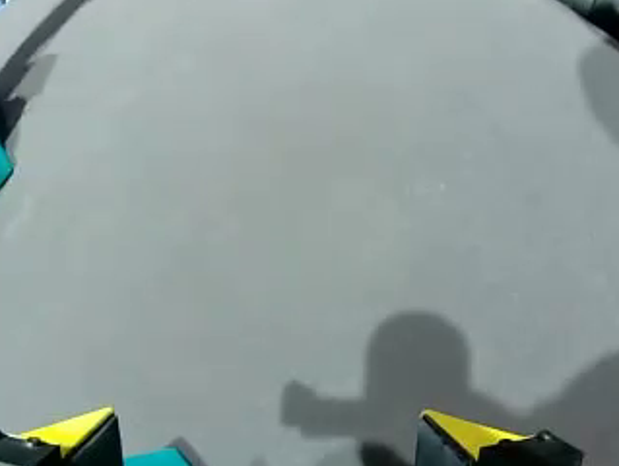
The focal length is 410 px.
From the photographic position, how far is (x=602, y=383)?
0.786 feet

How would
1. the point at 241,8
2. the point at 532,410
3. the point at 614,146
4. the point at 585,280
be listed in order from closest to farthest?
1. the point at 532,410
2. the point at 585,280
3. the point at 614,146
4. the point at 241,8

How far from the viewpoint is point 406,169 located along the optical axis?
1.075ft

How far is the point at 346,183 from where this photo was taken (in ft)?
1.09

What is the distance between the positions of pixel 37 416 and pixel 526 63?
59.3 cm

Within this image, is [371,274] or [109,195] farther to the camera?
[109,195]

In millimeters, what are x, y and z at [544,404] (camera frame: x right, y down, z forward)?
(173, 120, 244)

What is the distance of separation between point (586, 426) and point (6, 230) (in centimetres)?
60.6

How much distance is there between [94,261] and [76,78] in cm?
28.1

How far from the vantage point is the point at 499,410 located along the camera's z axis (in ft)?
0.82

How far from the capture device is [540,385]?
25.0 centimetres

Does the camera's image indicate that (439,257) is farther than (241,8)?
No

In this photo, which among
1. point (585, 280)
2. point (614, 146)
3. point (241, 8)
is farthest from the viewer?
point (241, 8)

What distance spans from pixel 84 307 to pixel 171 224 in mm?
115

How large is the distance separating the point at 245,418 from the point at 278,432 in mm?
27

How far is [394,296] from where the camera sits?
293 millimetres

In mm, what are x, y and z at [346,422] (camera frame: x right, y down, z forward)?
(27, 132, 266)

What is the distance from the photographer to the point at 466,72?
354 millimetres

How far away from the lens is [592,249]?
0.28 metres

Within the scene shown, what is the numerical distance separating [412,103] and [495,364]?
0.752 feet

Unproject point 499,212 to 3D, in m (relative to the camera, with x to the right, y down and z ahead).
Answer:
(0.151, -0.019, 0.302)

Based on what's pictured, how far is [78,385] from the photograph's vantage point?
30.7 centimetres

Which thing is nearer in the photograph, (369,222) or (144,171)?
(369,222)
